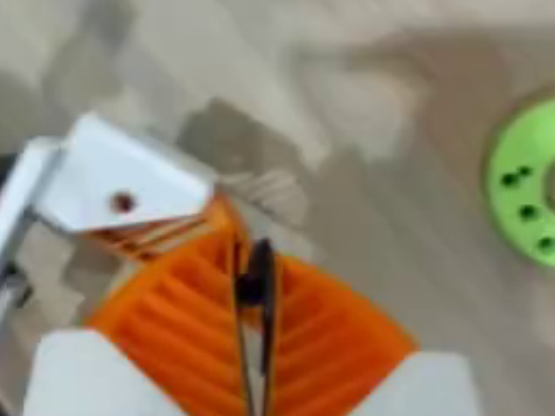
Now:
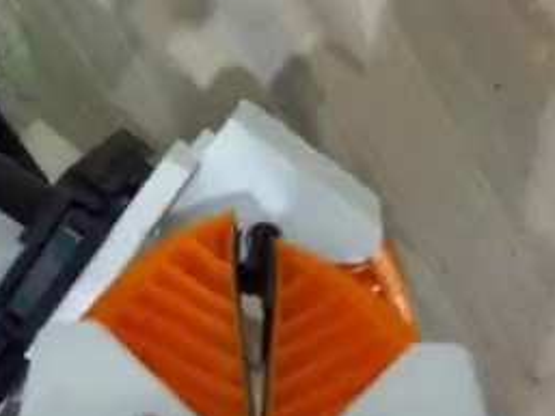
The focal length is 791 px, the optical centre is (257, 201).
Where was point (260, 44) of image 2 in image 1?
[163, 106]
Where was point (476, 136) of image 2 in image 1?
[350, 163]
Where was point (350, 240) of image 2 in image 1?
[179, 196]
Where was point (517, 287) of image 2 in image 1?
[408, 292]
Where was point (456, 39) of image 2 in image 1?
[320, 84]
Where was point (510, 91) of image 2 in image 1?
[371, 121]
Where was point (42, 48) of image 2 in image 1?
out of view
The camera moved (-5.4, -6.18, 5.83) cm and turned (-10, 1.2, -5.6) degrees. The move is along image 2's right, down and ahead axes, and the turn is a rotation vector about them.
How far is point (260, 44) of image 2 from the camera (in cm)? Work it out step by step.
Same point in image 1: (163, 106)
Lens distortion: small
Without the rotation = (163, 106) rotated by (10, -1.2, 5.6) degrees = (159, -49)
Shift in x = 159 - 260 = -101 px
Pixels from centre = 159 - 257 = -98 px
Depth = (focal length · move right - pixels from centre · move ahead) / shift = (791 · (-5.4) - (-98) · 5.83) / (-101) = (-4271.4 - (-571.34)) / (-101) = -3700.06 / (-101) = 36.6 cm
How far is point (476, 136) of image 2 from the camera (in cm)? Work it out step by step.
Same point in image 1: (350, 163)
Lens distortion: small
Without the rotation = (350, 163) rotated by (10, -1.2, 5.6) degrees = (345, 31)
Shift in x = 345 - 476 = -131 px
Pixels from centre = 345 - 257 = 88 px
Depth = (focal length · move right - pixels from centre · move ahead) / shift = (791 · (-5.4) - 88 · 5.83) / (-131) = (-4271.4 - 513.04) / (-131) = -4784.44 / (-131) = 36.5 cm
